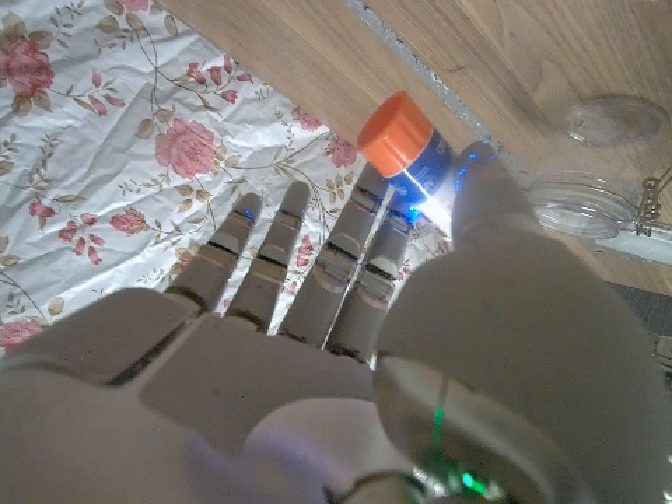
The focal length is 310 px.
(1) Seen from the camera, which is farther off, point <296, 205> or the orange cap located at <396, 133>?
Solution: point <296, 205>
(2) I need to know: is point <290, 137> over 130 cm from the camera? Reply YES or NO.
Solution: NO
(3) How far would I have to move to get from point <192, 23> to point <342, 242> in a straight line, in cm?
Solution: 43.8 cm
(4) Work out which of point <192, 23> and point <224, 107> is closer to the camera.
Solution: point <192, 23>
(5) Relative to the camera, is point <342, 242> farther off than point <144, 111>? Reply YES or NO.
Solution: NO
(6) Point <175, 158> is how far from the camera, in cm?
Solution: 45.3 cm
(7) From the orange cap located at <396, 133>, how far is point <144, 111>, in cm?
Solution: 44.5 cm
